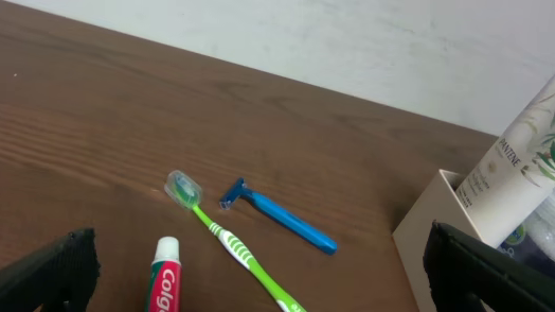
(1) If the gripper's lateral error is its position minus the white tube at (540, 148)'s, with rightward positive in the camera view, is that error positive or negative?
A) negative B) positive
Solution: A
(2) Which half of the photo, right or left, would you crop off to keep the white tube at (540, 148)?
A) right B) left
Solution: B
